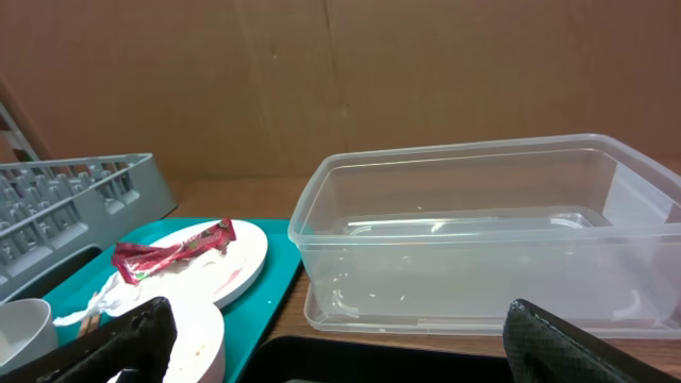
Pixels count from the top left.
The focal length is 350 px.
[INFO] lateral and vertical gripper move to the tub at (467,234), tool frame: Right by 9.3 cm; down by 6.1 cm.
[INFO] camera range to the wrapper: 38.8 cm.
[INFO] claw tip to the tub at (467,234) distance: 18.0 cm.
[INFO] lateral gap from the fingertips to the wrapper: Left by 19.0 cm.
